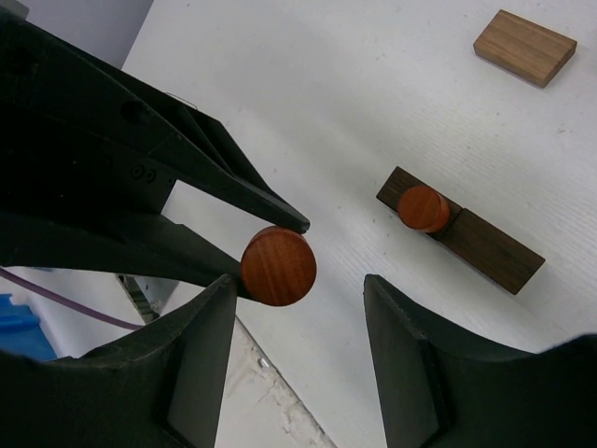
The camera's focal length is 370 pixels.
- In a depth visualization where nearer surfaces are drawn brighter, which would appear brighter, the light wood plank at pixel column 524, row 48 or the red-orange cylinder at pixel column 278, row 266?
= the red-orange cylinder
- If a depth cutoff kept only the closer of the red-orange cylinder at pixel column 278, row 266 and the dark brown plank at pixel column 485, row 246, would the red-orange cylinder at pixel column 278, row 266 be kept?
= yes
- Which side of the light wood plank at pixel column 524, row 48, left or right in the image, would need padding to protect it from a sideways knock against the red-orange cylinder at pixel column 278, row 266?
= left
- If you swept your eyes up from the bottom edge of the picture, which of the red-orange cylinder at pixel column 278, row 266 or the light wood plank at pixel column 524, row 48 would you come to first?
= the red-orange cylinder
- Which of the light wood plank at pixel column 524, row 48 or the red-orange cylinder at pixel column 278, row 266 would a right-to-left scan of the image pass over first?
= the light wood plank
